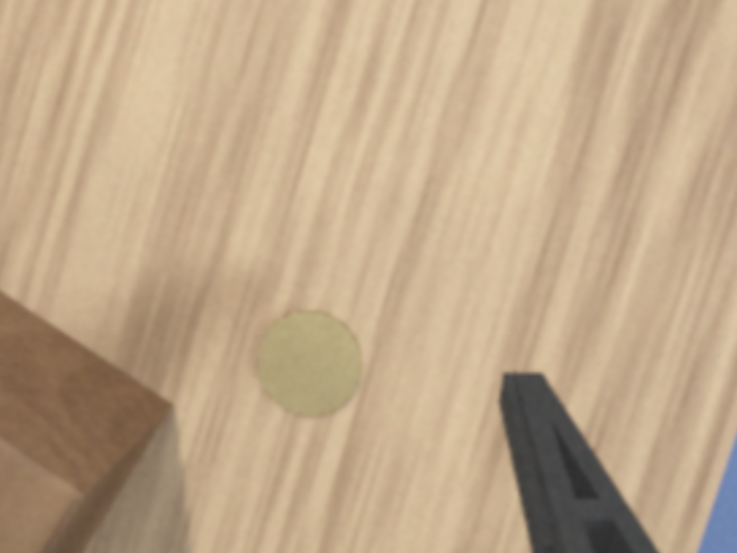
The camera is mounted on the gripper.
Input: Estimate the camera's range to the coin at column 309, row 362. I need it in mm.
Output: 209 millimetres
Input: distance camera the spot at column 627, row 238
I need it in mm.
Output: 205 millimetres
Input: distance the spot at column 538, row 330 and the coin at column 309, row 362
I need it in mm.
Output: 45 millimetres
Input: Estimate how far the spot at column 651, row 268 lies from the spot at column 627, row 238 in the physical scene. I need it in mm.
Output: 7 millimetres
